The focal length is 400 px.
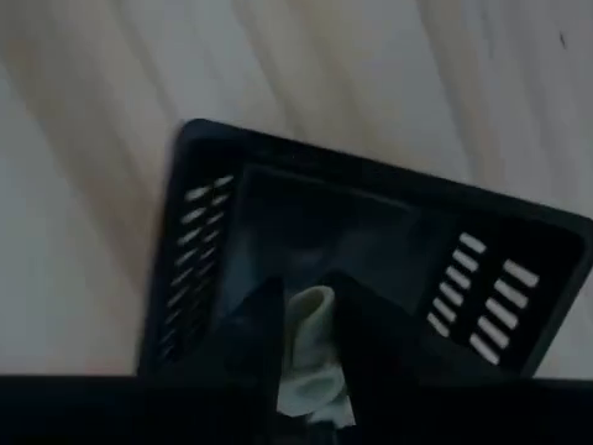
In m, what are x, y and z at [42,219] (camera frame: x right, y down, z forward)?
(-0.108, -0.001, 0.162)

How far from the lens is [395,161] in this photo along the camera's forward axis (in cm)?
15.8

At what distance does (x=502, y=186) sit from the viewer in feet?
0.531

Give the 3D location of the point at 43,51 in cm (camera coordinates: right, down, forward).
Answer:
(-9.5, -6.5, 14.4)

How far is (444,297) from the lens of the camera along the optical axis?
0.521 feet

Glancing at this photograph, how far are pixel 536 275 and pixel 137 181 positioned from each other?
0.468ft

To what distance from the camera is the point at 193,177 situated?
0.343ft

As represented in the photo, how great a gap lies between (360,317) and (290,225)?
74 millimetres

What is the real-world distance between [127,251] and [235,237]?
0.049 meters

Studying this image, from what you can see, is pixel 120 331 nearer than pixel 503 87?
No

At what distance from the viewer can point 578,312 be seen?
0.178 meters

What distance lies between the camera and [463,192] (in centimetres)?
10.8

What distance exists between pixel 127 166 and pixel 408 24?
11.7 centimetres

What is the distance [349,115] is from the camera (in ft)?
0.502

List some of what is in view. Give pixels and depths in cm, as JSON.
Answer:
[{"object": "pale skull trinket", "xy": [309, 350], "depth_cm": 10.5}]

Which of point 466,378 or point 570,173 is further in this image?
point 570,173

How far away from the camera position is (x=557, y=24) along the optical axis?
0.479 feet

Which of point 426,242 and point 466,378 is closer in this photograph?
point 466,378
